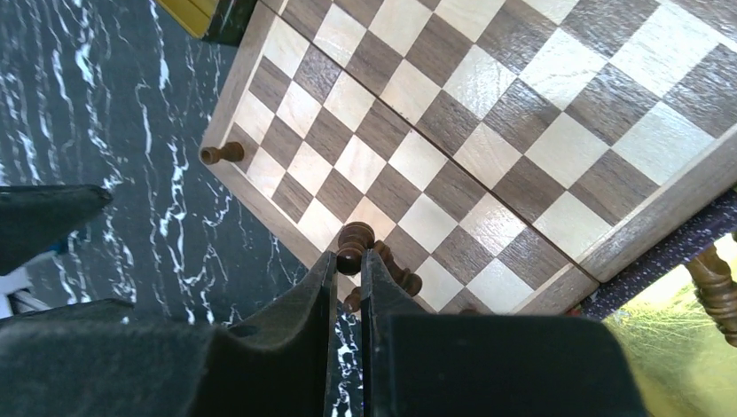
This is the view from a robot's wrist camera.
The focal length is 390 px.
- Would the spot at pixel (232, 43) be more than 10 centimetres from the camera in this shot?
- Yes
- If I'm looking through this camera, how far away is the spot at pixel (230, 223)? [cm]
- Approx. 37.3 centimetres
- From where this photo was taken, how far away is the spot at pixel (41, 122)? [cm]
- Approx. 48.1 centimetres
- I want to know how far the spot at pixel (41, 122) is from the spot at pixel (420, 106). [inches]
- Approx. 20.0 inches
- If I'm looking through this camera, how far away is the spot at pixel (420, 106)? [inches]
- Approx. 9.3 inches
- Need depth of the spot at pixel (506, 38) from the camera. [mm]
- Approx. 208 millimetres
